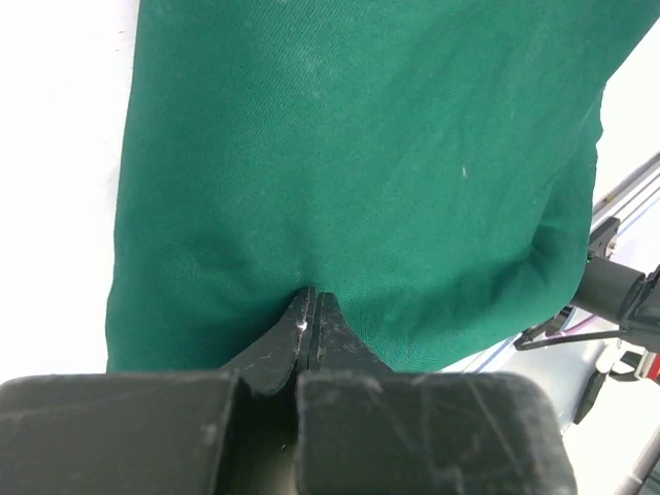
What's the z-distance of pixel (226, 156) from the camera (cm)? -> 10.6 cm.
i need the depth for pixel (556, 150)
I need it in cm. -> 20.0 cm.
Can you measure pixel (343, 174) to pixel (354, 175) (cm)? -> 0.5 cm.
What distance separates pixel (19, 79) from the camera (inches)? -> 4.4 in.
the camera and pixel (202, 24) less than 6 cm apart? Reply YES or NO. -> NO.
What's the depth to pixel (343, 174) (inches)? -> 5.1 in.
